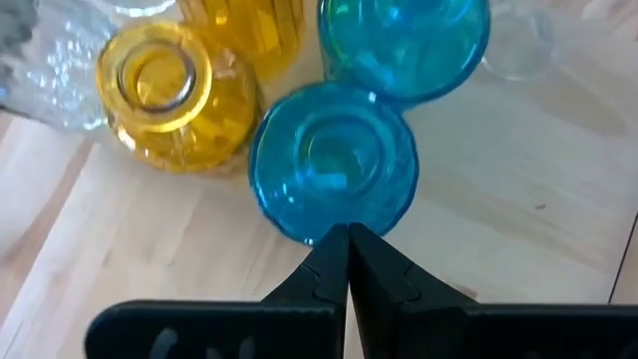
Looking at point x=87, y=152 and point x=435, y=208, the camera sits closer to point x=435, y=208.
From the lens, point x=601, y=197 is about twenty-one centimetres away.
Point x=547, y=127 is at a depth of twenty-one centimetres.
